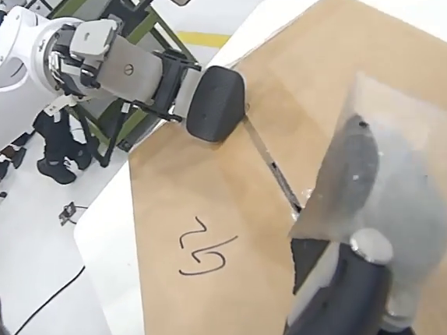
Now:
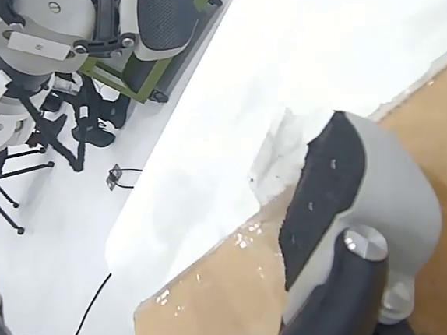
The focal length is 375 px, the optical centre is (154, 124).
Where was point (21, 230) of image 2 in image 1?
out of view
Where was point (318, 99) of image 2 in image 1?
hidden
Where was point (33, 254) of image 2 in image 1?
out of view
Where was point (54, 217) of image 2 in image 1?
out of view
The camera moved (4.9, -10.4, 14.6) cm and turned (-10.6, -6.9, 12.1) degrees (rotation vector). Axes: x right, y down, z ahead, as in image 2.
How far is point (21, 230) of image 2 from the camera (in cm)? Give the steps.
In image 1: out of view, so can't triangulate
Estimated depth ≈ 281.4 cm
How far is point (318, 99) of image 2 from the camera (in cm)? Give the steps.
In image 1: hidden, so can't triangulate
Estimated depth ≈ 33.9 cm
